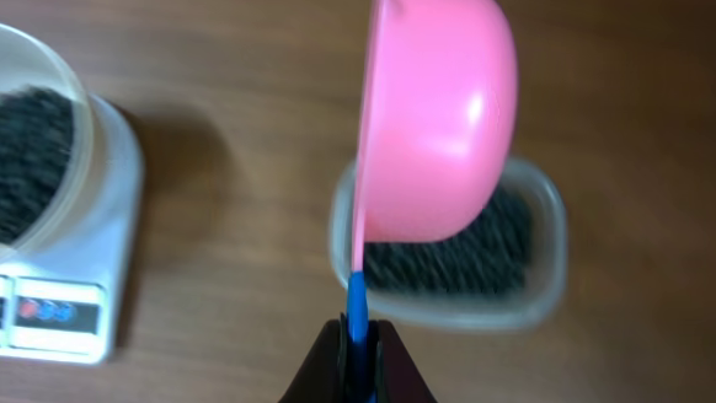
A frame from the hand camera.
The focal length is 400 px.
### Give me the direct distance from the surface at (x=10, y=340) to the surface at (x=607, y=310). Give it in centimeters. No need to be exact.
48 centimeters

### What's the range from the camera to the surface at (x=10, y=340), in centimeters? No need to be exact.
31 centimeters

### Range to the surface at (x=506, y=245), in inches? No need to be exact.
12 inches

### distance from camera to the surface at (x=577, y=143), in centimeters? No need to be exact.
36 centimeters

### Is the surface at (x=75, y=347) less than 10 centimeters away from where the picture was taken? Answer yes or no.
no

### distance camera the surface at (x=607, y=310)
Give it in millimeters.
342 millimeters

